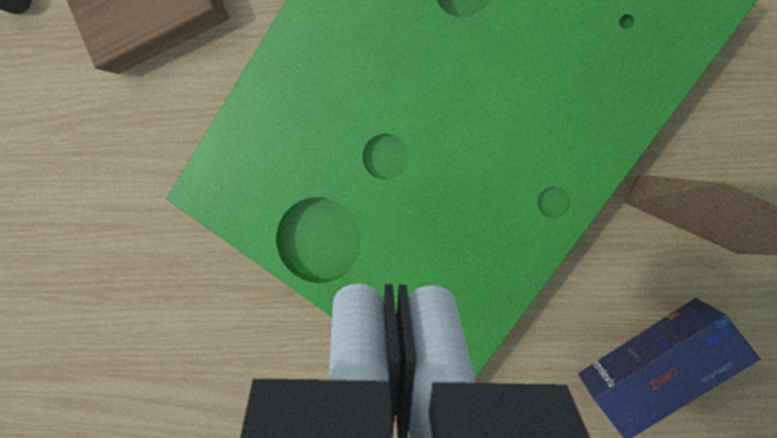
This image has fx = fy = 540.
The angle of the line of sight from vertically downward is 9 degrees.
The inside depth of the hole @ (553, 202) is 0.003 meters.
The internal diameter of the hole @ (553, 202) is 0.013 meters.
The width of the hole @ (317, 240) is 0.039 meters.
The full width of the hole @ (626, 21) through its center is 0.006 meters.
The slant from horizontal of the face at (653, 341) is 90 degrees.
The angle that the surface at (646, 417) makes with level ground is 0 degrees.
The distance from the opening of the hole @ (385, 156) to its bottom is 0.005 meters.
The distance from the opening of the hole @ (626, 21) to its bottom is 0.004 meters.
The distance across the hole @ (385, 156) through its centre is 0.020 meters.
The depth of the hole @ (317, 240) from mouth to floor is 0.009 meters.
